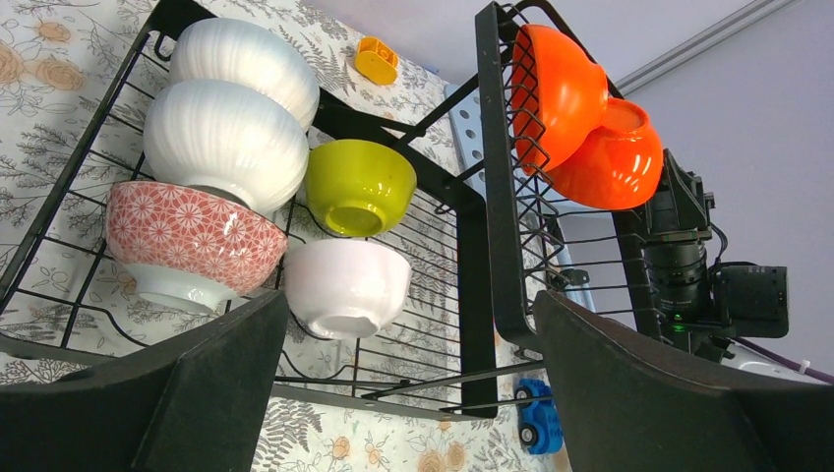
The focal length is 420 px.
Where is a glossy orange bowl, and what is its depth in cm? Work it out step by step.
Position in the image: (606, 177)
Endpoints: (582, 204), (650, 123)
Apparent size = sqrt((650 - 582)**2 + (204 - 123)**2) = 106 px
Actual size ~ 8.4 cm
Distance = focal length * actual size / apparent size = 420 * 8.4 / 106 = 33.3 cm
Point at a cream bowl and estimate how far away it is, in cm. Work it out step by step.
Position in the image: (348, 274)
Endpoints: (285, 289), (407, 289)
Apparent size = 407 - 285 = 122 px
Actual size ~ 9.8 cm
Distance = focal length * actual size / apparent size = 420 * 9.8 / 122 = 33.7 cm
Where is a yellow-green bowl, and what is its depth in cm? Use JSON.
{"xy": [360, 179], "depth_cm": 37.2}
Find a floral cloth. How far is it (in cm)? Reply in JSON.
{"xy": [65, 36], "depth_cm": 33.9}
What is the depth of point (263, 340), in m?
0.124
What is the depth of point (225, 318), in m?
0.111
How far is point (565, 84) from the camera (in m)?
0.284
